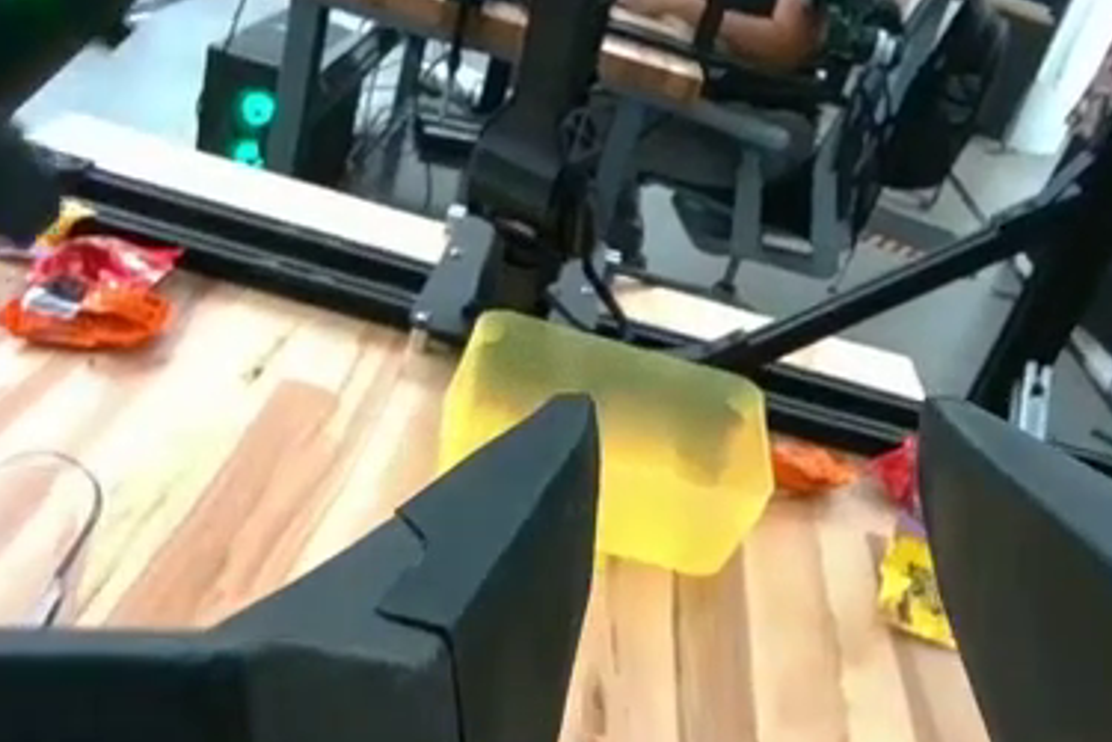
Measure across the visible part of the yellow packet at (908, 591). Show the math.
Physical size ≈ 6.2 cm
Opposite edges: (894, 539), (920, 637)
Size in the image = sqrt((920 - 894)^2 + (637 - 539)^2) = 101 px
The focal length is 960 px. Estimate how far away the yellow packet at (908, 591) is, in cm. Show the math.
Distance = focal length * physical size / size in the image = 960 * 6.2 / 101 = 58.9 cm
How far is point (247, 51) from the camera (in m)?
2.069
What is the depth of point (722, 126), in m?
1.821
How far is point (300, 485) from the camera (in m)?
0.517
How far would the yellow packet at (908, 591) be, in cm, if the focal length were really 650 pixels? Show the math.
Distance = focal length * physical size / size in the image = 650 * 6.2 / 101 = 39.9 cm
